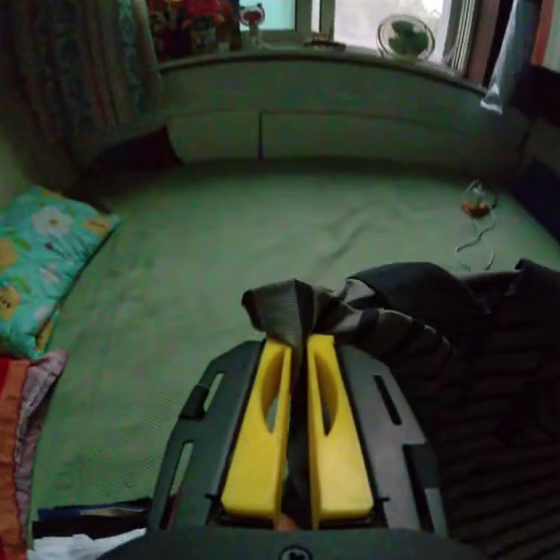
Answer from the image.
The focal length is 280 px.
Pixel (x=248, y=160) is it farther from camera than pixel (x=154, y=424)? Answer yes or no.
Yes.
Pixel (x=94, y=325) is it farther from camera than pixel (x=414, y=227)? Answer yes or no.
No.
Pixel (x=72, y=298) is it farther from camera than pixel (x=161, y=429)? Answer yes or no.
Yes.
Distance, pixel (x=94, y=325) to pixel (x=248, y=160)? Reply in plain English.
Measured in 3D, the distance from pixel (x=94, y=325) to pixel (x=248, y=160) is 92.7cm.
Along the viewing direction, how far away is pixel (x=54, y=381)? Reply in plain English.
Looking through the camera, pixel (x=54, y=381) is about 46.2cm away.
